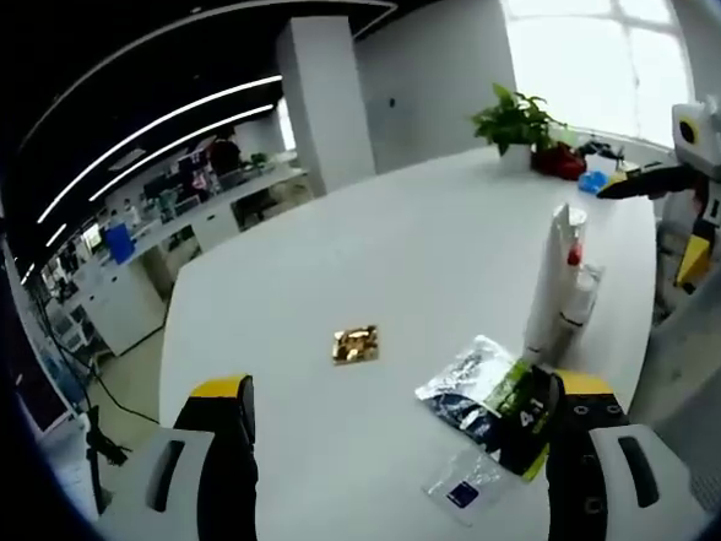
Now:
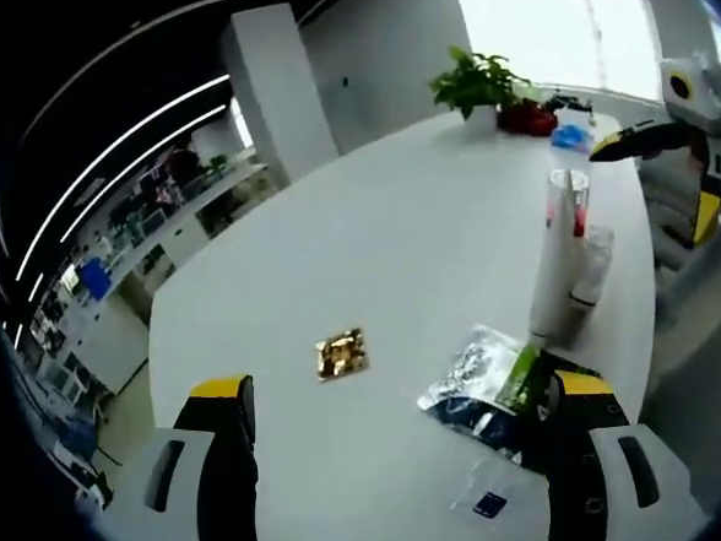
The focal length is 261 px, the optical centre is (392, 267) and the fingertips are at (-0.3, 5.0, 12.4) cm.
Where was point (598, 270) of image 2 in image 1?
[587, 294]
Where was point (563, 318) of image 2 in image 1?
[554, 336]
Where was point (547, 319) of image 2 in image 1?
[540, 335]
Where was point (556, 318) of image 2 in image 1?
[548, 335]
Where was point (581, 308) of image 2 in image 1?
[570, 328]
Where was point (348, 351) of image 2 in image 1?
[362, 343]
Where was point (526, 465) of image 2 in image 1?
[503, 463]
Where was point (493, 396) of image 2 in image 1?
[483, 398]
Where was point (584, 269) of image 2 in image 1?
[574, 293]
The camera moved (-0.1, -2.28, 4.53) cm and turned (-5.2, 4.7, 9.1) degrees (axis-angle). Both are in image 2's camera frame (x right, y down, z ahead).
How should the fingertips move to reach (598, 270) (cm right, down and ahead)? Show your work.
Match in image 1: (587, 294)
Lens distortion: too large to triangulate
Depth by eye ≈ 15.7 cm
Right of the camera ≈ 16.2 cm
Down from the camera ≈ 0.2 cm
Offset = (right, down, depth) − fingertips = (16.2, 0.2, 15.7) − (-0.3, 5.0, 12.4) = (16.5, -4.8, 3.3) cm
Between the fingers? no
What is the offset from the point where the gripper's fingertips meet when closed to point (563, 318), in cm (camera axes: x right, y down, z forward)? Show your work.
Match in image 1: (554, 336)
Lens distortion: significant, but it mostly cancels in the depth
Without the rotation = (554, 336) rotated by (5.2, -4.7, -9.1) degrees = (530, 286)
Disparity in x = 530 − 563 = -33 px
Pixels from centre = 530 − 392 = 138 px
Depth = (focal length × move right − pixels from centre × move ahead) ÷ disparity = (261 × (-0.1) − 138 × 4.53) ÷ (-33) = (-26.1 − 625.14) ÷ (-33) = -651.24 ÷ (-33) = 19.7 cm
Right of the camera ≈ 15.6 cm
Down from the camera ≈ 4.6 cm
Offset = (right, down, depth) − fingertips = (15.6, 4.6, 19.7) − (-0.3, 5.0, 12.4) = (15.9, -0.4, 7.3) cm
Between the fingers? no
